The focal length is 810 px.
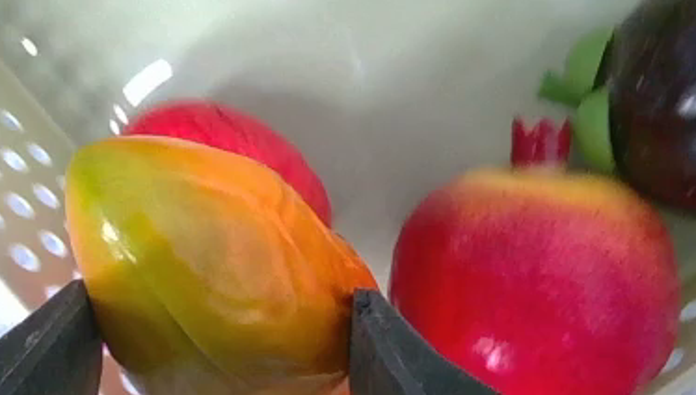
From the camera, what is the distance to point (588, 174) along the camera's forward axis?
0.697 feet

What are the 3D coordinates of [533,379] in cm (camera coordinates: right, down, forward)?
(4.3, 4.3, 19.9)

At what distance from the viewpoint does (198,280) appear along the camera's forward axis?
0.122 meters

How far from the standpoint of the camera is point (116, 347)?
13.3cm

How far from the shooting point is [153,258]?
0.394ft

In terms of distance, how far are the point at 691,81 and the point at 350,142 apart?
0.102 m

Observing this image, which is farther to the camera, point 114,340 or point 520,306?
point 520,306

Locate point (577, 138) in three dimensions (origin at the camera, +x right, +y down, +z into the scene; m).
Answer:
(0.058, -0.015, 0.216)

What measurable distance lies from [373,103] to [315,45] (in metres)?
0.026

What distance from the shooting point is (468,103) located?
0.256m

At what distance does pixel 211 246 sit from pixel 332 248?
1.02 inches

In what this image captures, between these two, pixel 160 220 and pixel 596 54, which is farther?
pixel 596 54

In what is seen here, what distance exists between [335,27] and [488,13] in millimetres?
47

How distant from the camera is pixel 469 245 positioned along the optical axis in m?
0.203

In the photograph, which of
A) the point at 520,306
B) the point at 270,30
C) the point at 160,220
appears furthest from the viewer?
the point at 270,30

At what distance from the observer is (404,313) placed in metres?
0.215

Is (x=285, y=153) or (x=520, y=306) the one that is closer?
(x=520, y=306)

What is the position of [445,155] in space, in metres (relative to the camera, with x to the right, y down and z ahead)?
(0.030, -0.013, 0.259)

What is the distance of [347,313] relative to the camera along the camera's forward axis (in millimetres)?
139

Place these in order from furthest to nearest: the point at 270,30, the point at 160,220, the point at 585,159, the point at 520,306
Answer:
the point at 270,30, the point at 585,159, the point at 520,306, the point at 160,220

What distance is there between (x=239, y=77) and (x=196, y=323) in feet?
0.497

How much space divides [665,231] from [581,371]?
4.0 centimetres

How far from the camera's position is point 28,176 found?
0.236 meters
